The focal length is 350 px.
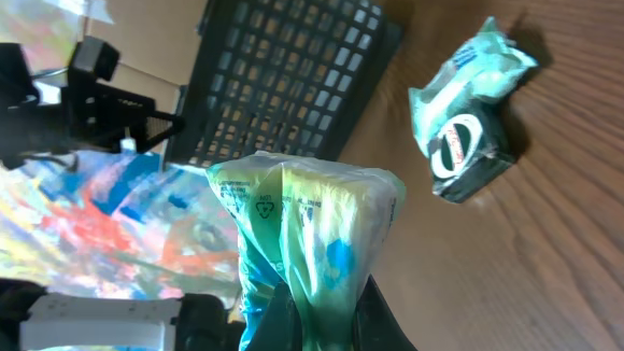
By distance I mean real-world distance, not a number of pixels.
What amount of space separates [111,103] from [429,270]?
1.252 ft

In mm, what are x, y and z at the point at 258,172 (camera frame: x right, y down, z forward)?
(-14, -1, 90)

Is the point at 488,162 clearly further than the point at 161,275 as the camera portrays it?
No

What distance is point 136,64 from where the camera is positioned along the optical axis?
0.88 meters

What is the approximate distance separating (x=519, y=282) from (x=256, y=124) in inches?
17.52

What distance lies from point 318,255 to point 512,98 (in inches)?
10.36

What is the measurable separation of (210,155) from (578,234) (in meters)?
0.51

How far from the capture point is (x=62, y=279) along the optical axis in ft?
3.95

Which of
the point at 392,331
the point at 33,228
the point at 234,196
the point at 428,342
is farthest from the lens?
the point at 33,228

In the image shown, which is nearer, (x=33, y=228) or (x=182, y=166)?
(x=182, y=166)

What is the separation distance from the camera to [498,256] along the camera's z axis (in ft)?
0.77

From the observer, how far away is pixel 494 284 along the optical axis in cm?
23.1

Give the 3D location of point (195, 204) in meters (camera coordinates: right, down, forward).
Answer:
(-0.365, 0.089, 1.098)

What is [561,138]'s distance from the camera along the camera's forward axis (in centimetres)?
22.0

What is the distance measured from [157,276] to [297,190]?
1.31m

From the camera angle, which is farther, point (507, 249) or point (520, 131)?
point (520, 131)

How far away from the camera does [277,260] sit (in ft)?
0.30

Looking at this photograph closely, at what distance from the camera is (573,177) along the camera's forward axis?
0.20 meters

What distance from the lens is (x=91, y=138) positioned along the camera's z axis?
374 millimetres

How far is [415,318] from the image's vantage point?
0.29 m

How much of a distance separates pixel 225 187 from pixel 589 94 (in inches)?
9.22

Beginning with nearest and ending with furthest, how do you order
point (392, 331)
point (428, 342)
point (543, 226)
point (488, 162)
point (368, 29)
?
1. point (392, 331)
2. point (543, 226)
3. point (488, 162)
4. point (428, 342)
5. point (368, 29)

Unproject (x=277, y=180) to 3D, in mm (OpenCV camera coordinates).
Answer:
(-9, 1, 87)
